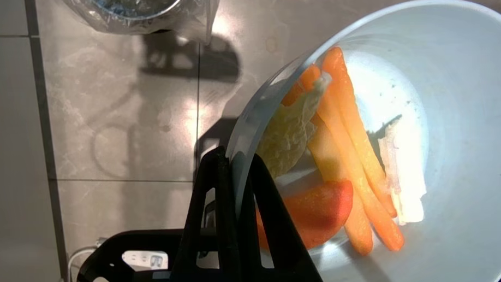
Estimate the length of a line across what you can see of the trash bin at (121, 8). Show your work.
Real size ≈ 23.8 cm
Opposite edges: (70, 8), (217, 8)
Apparent size = 217 − 70 = 147 px
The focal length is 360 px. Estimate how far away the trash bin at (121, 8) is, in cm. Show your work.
Depth = focal length × real size / apparent size = 360 × 23.8 / 147 = 58.3 cm
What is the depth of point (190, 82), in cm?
85.6
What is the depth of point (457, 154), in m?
0.19
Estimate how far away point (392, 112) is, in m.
0.20
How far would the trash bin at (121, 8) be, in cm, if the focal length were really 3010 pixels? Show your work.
Depth = focal length × real size / apparent size = 3010 × 23.8 / 147 = 487.3 cm
